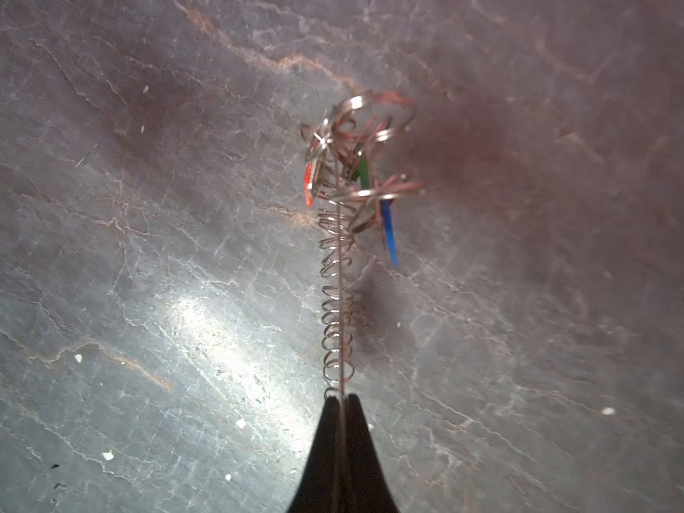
Q1. What distance separates the spot at pixel (x=431, y=219) from the camera? Tell me briefly.
A1. Roughly 21.1 centimetres.

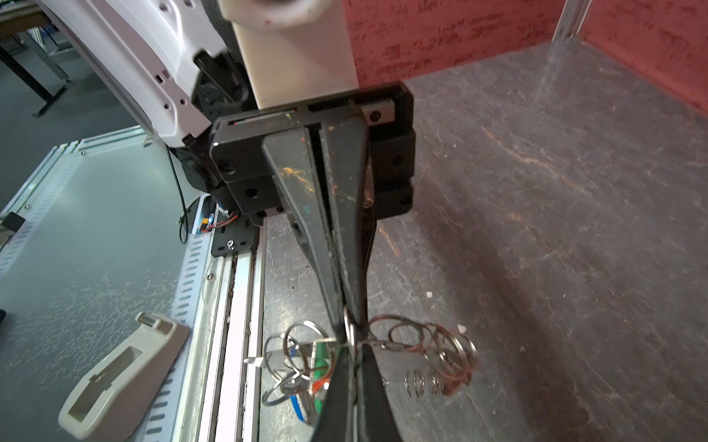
Q2. What distance separates the spot at pixel (x=257, y=132) from the camera? Tell me briefly.
A2. Roughly 12.4 centimetres.

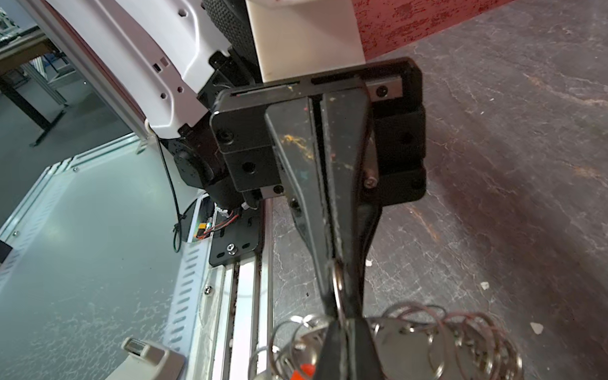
Q3. What distance separates the spot at pixel (x=115, y=219) from the camera? Tell me briefly.
A3. Roughly 61.3 centimetres.

